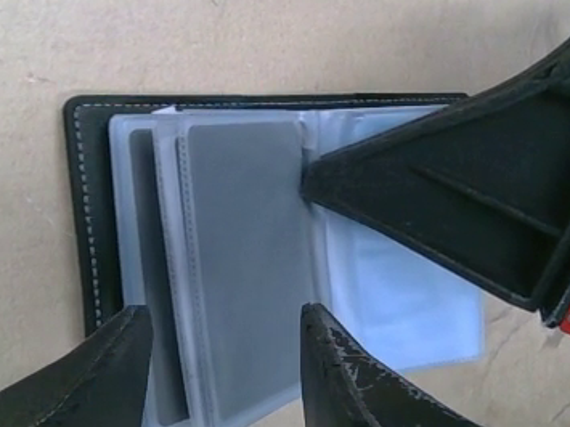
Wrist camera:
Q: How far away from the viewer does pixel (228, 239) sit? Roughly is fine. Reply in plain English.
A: About 188 mm from the camera.
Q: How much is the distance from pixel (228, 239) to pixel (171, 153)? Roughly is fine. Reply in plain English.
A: Somewhere around 32 mm.
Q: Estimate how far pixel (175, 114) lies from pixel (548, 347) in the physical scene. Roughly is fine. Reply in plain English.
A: The distance is about 215 mm.
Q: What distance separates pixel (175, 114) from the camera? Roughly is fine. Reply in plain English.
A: Pixel (175, 114) sits about 182 mm away.
